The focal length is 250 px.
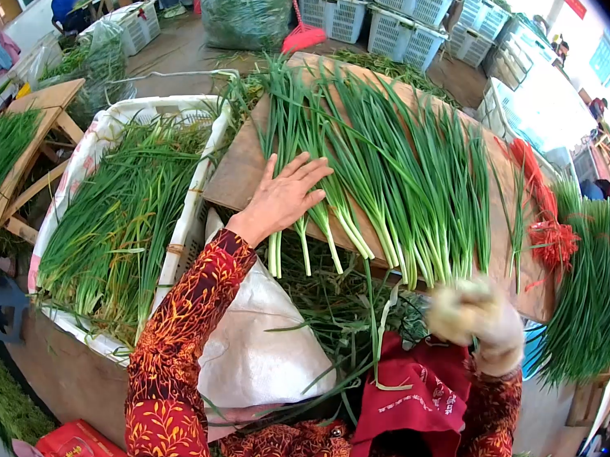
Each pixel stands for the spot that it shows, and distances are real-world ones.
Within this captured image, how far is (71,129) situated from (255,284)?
3.062 feet

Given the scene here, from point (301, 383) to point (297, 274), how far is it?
27.6 centimetres

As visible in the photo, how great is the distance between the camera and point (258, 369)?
30.3 centimetres

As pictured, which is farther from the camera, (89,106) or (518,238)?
(89,106)

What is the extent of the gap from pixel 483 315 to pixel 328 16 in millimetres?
1775

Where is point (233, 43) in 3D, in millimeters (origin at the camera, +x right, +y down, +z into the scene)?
(-387, -1092, 1139)

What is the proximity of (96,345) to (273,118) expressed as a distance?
577 millimetres

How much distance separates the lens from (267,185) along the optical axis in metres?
0.345

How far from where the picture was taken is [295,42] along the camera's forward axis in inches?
45.32

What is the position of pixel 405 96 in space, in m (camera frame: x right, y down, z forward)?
(0.240, -0.305, 0.494)

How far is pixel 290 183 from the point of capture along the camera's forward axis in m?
0.343

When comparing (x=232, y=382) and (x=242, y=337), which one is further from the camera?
(x=242, y=337)

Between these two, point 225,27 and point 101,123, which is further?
point 225,27

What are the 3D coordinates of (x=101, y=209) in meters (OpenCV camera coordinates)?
(-0.542, -0.056, 0.513)

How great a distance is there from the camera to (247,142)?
411 mm

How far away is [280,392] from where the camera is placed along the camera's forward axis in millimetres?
288

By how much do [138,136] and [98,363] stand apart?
0.859 m

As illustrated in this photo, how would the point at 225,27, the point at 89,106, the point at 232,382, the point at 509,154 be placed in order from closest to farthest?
the point at 232,382
the point at 509,154
the point at 89,106
the point at 225,27

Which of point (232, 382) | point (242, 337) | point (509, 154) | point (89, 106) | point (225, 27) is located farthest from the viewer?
point (225, 27)

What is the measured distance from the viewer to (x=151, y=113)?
622 millimetres

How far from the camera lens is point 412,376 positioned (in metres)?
0.272

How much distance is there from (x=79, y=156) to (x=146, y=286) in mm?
477

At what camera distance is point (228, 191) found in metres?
0.377
